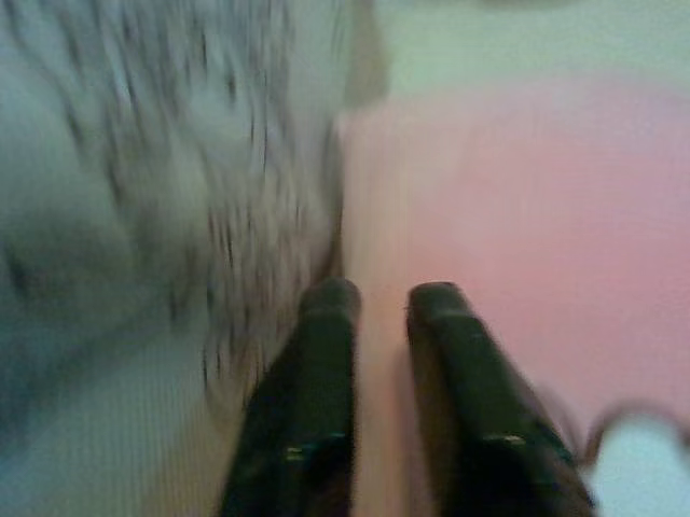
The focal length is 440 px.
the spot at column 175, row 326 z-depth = 10.5 cm
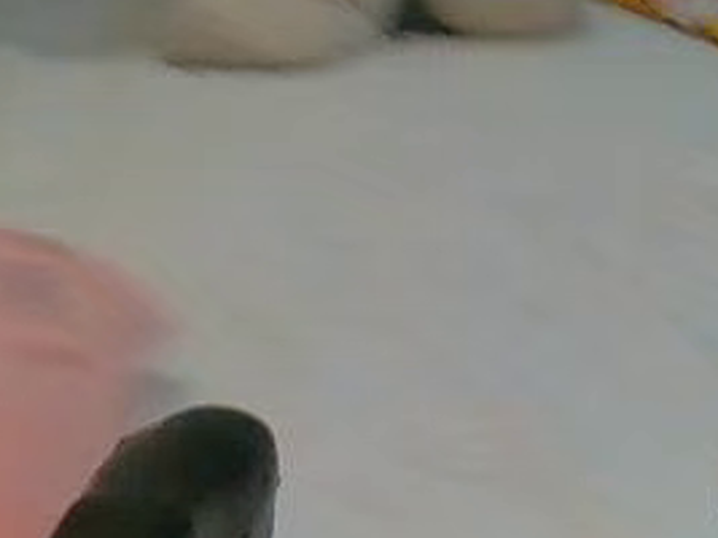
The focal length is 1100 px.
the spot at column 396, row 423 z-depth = 47.4 cm
